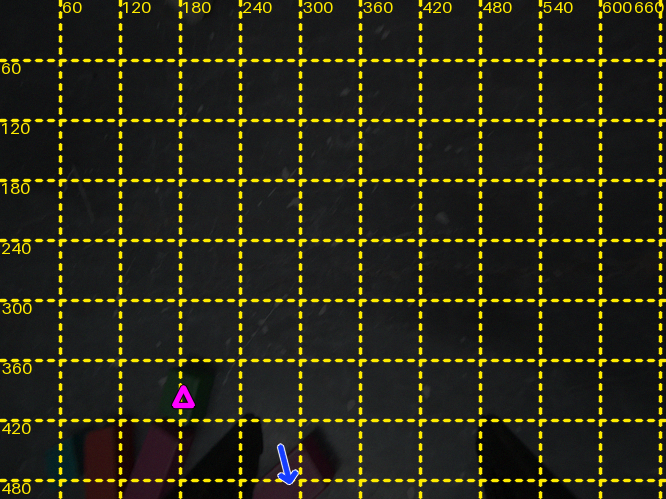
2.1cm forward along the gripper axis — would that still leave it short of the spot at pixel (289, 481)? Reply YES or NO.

YES

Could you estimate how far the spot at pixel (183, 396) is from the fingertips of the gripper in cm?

17.8cm

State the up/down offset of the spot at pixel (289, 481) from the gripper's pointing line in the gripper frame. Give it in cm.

down: 10.7cm

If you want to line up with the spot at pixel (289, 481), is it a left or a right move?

left

